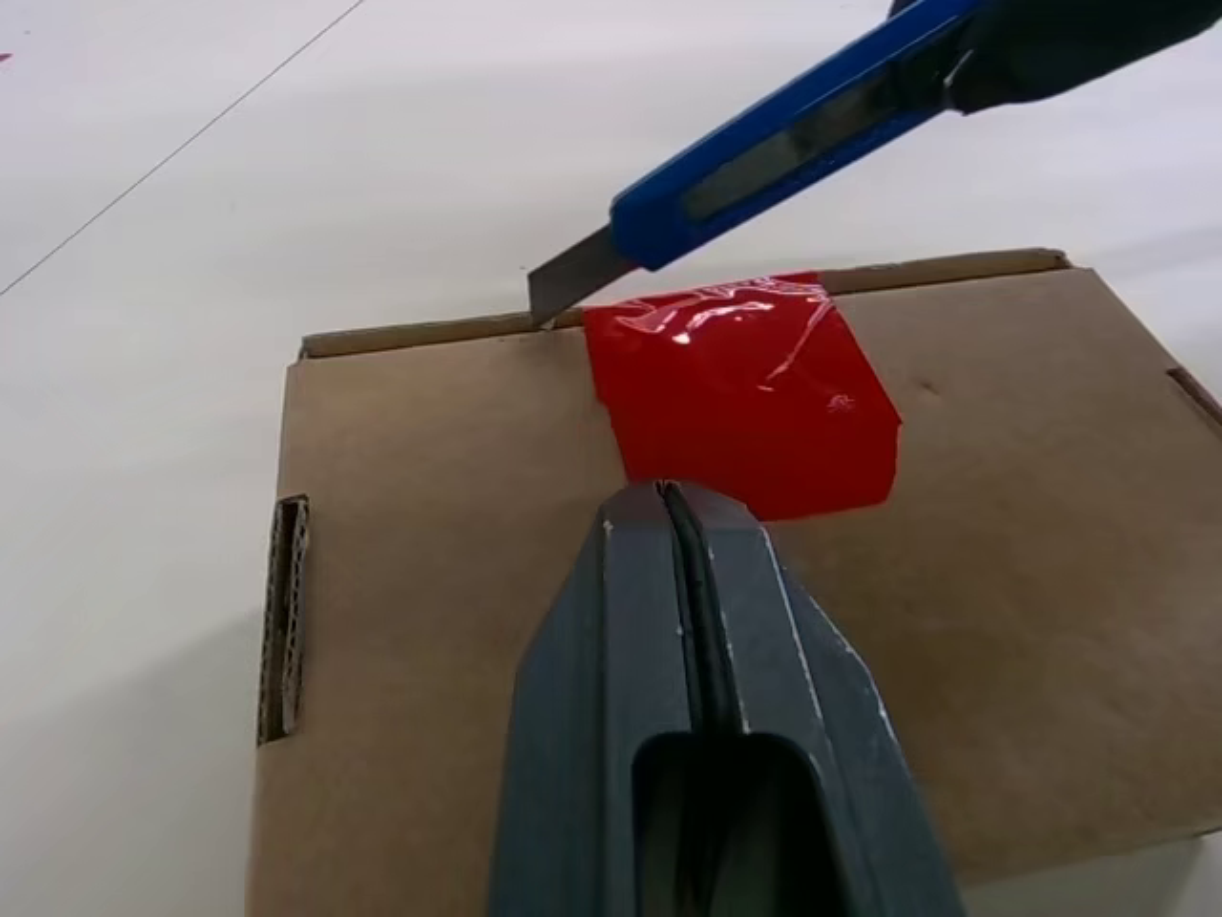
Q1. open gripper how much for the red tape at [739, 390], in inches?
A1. Around 1.7 in

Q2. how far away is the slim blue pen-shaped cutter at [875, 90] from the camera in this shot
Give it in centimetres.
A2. Around 10.7 cm

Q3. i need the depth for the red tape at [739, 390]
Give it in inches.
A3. Around 4.6 in

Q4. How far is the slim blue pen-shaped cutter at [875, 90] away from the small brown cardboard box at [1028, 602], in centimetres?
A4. Around 7.4 cm

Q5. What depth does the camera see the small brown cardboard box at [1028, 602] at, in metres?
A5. Around 0.100 m

